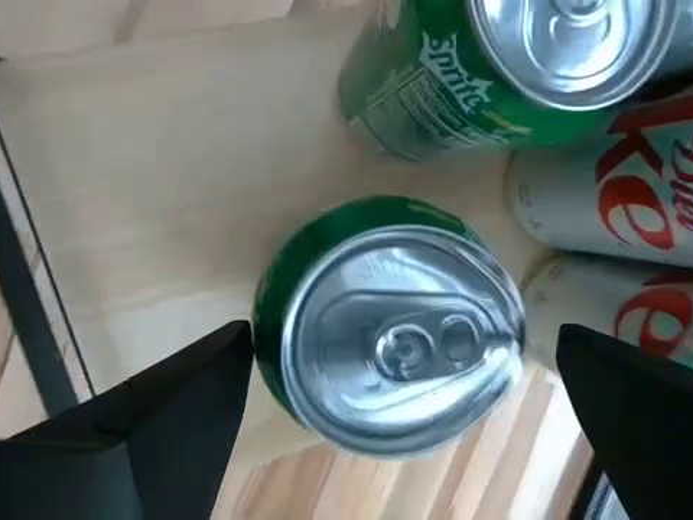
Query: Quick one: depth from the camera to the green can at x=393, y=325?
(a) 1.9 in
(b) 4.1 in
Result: (b)
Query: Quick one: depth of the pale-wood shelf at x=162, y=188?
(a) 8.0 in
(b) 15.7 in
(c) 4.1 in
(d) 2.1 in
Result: (a)
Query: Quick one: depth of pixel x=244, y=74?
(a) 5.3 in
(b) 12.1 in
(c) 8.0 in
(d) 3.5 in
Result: (c)
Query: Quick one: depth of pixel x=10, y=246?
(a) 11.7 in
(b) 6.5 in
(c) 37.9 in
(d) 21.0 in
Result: (b)
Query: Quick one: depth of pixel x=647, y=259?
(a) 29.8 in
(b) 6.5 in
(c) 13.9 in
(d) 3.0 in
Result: (b)
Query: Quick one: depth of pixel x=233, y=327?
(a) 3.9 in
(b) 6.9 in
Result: (a)
